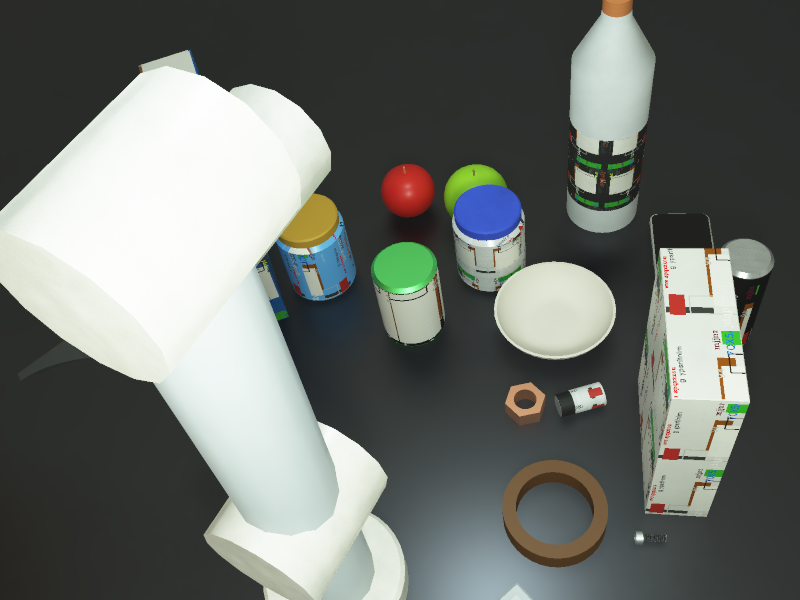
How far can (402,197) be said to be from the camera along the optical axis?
1093 mm

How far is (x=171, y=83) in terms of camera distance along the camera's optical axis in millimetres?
409

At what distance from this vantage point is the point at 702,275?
2.446 feet

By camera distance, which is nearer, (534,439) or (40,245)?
(40,245)

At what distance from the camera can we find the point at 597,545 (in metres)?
0.835

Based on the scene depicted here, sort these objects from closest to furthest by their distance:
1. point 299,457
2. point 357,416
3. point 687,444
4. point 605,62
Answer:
point 299,457, point 687,444, point 605,62, point 357,416

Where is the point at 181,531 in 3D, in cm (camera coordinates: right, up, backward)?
(-23.2, -24.6, -91.1)

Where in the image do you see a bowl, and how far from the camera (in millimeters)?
(555,310), 1014 millimeters

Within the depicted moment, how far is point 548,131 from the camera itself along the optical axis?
3.948 ft

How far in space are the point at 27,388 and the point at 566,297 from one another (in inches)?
26.15

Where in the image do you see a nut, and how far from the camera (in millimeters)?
[525, 394], 945 millimeters

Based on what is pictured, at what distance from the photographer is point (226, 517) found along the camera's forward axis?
2.185 ft

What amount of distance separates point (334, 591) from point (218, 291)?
0.439 m

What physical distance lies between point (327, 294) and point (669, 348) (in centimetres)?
47.3

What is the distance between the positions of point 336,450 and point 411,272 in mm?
303

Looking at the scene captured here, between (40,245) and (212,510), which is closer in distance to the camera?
(40,245)

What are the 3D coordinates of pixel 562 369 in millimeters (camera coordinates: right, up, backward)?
(183, -78, -969)

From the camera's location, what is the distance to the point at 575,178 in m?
1.035

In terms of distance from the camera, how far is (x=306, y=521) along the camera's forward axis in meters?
0.641
